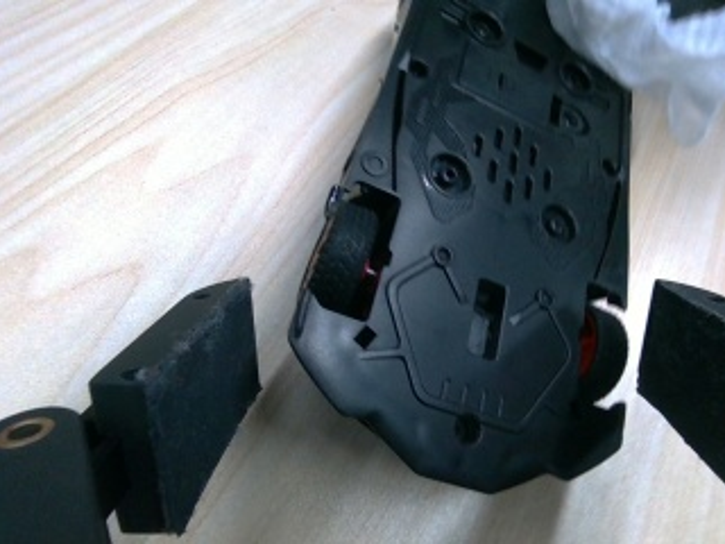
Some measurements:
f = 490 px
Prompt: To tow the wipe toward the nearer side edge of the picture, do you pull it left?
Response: No

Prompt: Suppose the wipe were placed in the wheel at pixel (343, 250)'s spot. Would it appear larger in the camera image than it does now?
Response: Yes

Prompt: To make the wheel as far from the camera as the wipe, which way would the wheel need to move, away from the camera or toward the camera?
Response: Away from the camera

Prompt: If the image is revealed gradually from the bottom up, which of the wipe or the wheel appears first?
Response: The wheel

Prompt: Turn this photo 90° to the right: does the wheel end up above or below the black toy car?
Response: Above

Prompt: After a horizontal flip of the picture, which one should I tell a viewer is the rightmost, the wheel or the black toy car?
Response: The wheel

